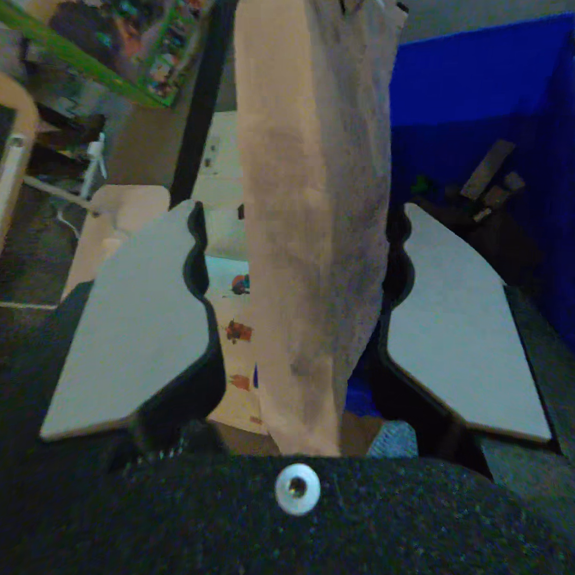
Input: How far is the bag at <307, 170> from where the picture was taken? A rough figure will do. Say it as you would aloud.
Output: One hundred thirty millimetres.
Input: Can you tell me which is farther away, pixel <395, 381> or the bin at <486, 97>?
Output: The bin at <486, 97>.
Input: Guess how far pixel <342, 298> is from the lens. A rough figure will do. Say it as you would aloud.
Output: One hundred sixty-three millimetres.
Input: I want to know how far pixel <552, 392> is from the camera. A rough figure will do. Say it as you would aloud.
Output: Sixty-eight millimetres.
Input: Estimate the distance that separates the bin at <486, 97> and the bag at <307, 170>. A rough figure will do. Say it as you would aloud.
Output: Two hundred eighty-one millimetres.
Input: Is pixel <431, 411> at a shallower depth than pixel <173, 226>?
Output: Yes.
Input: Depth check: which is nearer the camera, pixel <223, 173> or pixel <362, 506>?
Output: Pixel <362, 506>.
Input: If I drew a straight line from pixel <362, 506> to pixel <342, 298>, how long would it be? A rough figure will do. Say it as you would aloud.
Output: One hundred fourteen millimetres.
